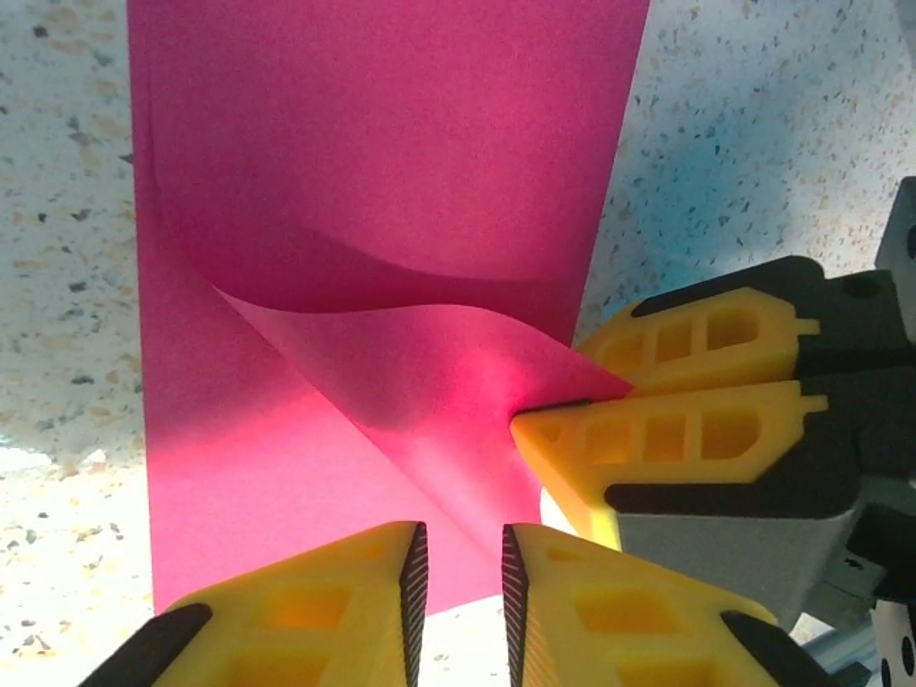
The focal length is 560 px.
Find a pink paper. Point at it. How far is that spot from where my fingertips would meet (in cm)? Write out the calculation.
Where the fingertips would meet: at (465, 547), depth ~ 9.3 cm
Pink paper: at (374, 175), depth ~ 10.2 cm
Forward = object depth - fingertip depth = 10.2 - 9.3 = 0.9 cm
Right of the fingertips ~ -1.7 cm
Down from the fingertips ~ -6.5 cm
Distance = sqrt(forward**2 + right**2 + down**2) = sqrt(0.9**2 + (-1.7)**2 + (-6.5)**2) = 6.8 cm
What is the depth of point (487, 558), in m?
0.16
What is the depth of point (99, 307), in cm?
8.9
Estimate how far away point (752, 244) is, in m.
0.17
